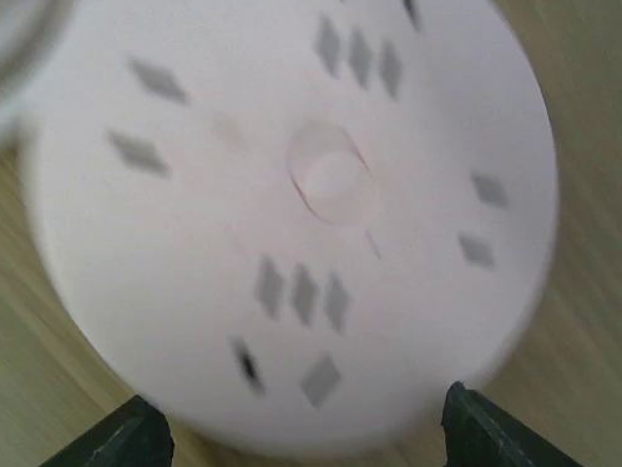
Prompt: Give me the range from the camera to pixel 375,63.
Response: 91 mm

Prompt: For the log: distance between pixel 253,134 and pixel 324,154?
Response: 13 mm

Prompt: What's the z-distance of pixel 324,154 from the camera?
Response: 87 mm

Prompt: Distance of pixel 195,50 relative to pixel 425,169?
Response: 46 mm

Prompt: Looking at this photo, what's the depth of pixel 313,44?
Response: 88 mm

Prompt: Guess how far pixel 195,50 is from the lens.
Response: 81 mm

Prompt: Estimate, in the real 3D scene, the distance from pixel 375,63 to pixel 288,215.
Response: 33 mm

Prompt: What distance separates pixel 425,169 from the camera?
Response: 93 mm

